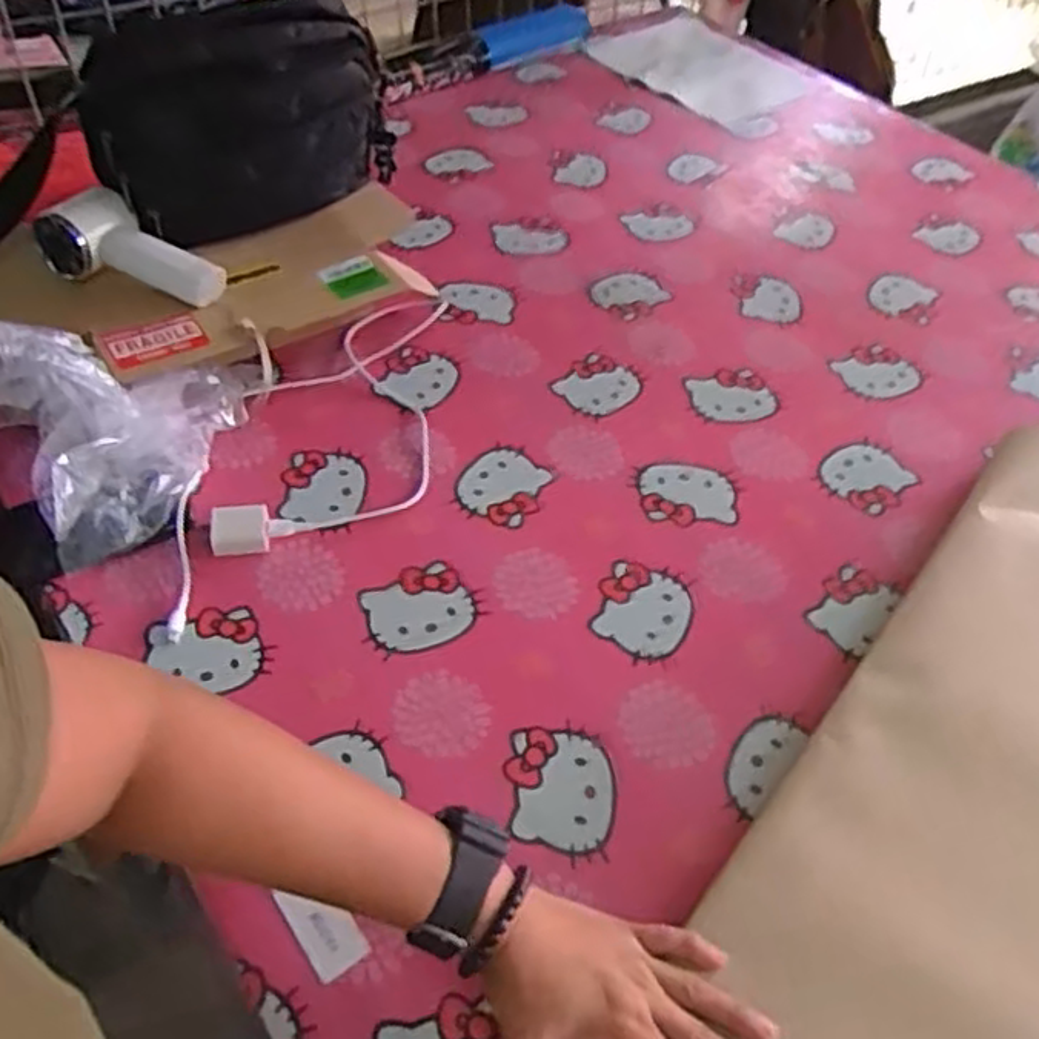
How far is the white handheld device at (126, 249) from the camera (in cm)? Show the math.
Edges: (53, 206), (199, 309)
True size ≈ 15.6 cm
Size in the image = sqrt((199 - 53)^2 + (309 - 206)^2) = 179 px
Focal length ≈ 970 px
Depth = focal length * true size / size in the image = 970 * 15.6 / 179 = 84.5 cm
